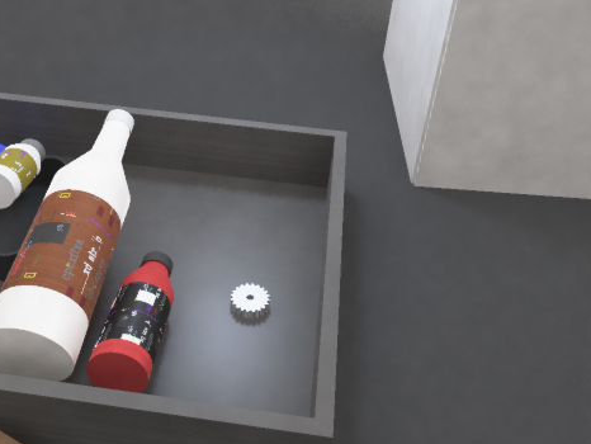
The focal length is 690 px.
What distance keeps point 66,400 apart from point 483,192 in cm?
55.9

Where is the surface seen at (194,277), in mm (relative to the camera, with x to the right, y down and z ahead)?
(-101, 55, 681)

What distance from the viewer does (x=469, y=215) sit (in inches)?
31.75

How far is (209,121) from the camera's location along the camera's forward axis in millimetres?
777

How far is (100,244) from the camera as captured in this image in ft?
1.932

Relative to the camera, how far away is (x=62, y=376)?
0.545m

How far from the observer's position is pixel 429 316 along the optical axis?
2.211 ft

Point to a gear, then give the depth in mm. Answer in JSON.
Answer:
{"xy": [250, 301], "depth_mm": 648}

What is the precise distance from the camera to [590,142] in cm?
80.3

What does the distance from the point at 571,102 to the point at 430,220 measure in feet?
0.657

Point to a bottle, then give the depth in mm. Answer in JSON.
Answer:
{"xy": [133, 327], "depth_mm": 553}

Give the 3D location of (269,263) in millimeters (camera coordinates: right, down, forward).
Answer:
(-27, 42, 707)

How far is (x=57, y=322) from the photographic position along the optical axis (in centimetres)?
51.9

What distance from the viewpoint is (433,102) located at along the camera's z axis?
30.50 inches
